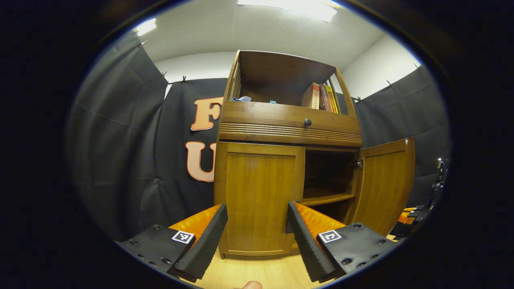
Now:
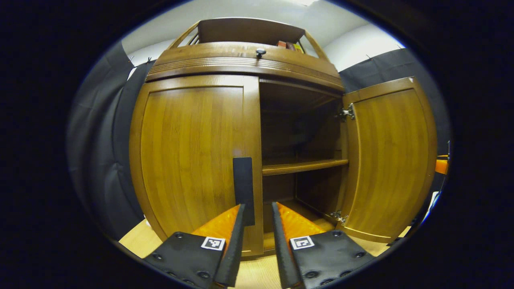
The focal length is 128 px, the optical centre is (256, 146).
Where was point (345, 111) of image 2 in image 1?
[358, 163]
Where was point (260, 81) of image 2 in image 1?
[306, 149]
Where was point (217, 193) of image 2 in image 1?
[274, 217]
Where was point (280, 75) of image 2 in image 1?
[319, 144]
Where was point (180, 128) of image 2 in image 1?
[256, 182]
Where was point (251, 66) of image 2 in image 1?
[301, 137]
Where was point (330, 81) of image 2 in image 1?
[353, 140]
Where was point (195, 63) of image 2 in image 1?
[261, 130]
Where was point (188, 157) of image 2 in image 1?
[261, 198]
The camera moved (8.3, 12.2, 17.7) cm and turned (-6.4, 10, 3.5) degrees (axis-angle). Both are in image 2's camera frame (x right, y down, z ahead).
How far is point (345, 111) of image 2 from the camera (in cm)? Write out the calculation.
Match in image 1: (358, 163)
Lens distortion: too large to triangulate
Depth ~ 30.0 cm
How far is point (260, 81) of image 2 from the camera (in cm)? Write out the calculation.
Match in image 1: (306, 149)
Lens distortion: too large to triangulate
Depth ~ 25.5 cm
